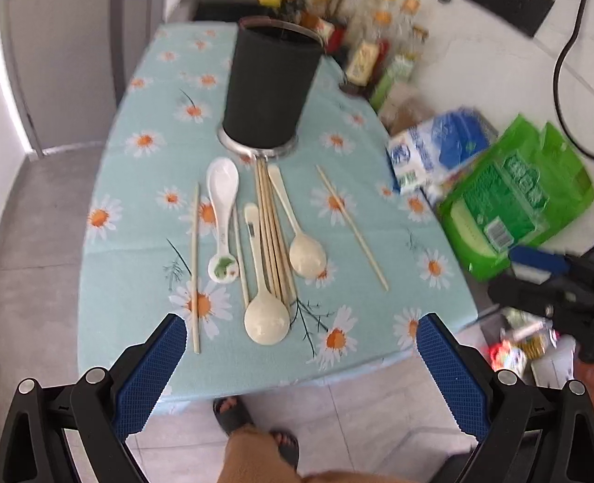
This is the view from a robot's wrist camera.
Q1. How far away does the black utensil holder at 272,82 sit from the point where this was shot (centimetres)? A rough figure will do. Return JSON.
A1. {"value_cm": 28}

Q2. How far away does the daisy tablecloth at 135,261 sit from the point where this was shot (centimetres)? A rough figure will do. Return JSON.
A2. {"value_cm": 26}

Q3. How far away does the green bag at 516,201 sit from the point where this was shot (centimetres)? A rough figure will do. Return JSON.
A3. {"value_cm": 29}

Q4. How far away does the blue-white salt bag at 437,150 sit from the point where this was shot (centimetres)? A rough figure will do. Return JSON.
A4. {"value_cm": 39}

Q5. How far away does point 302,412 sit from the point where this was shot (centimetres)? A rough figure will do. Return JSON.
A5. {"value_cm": 99}

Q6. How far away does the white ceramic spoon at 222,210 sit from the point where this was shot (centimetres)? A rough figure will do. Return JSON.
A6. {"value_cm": 31}

